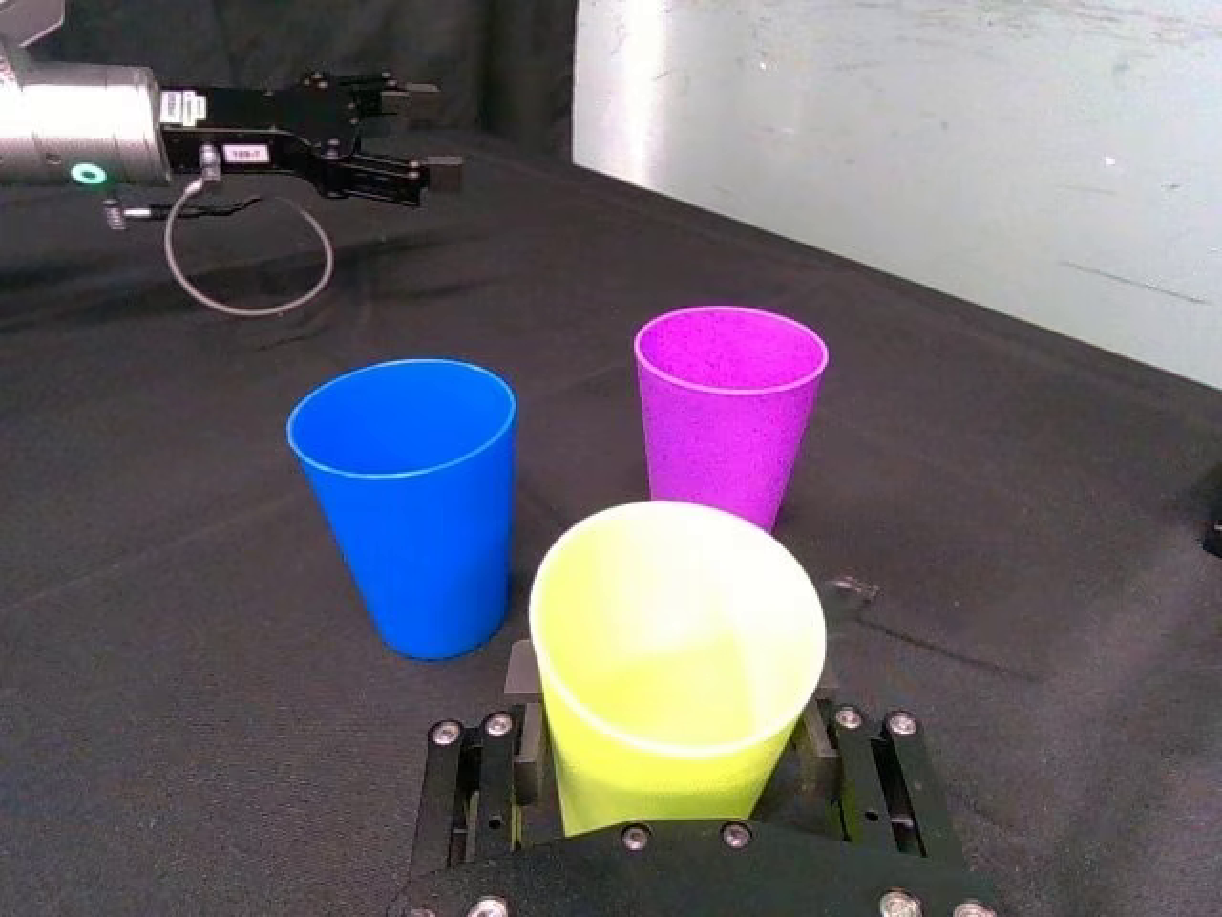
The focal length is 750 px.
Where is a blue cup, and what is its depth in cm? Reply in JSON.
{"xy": [415, 501], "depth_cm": 19.3}
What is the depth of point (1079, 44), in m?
0.604
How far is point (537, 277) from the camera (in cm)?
51.0
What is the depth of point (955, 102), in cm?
69.9
